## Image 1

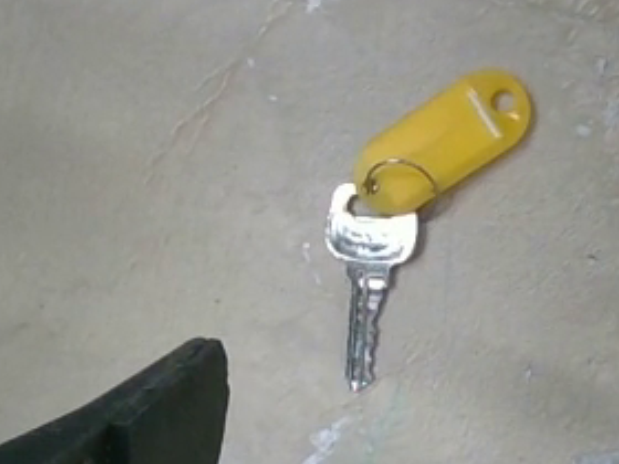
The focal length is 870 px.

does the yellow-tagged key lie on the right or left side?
right

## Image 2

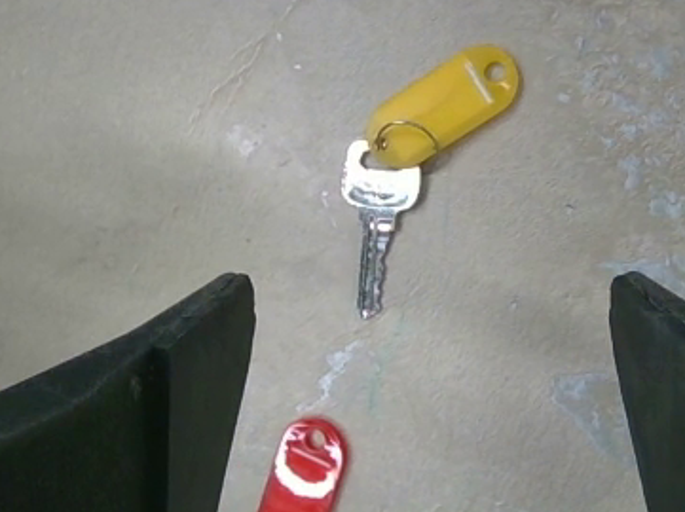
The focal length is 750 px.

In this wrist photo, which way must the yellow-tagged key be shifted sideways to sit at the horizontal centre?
left

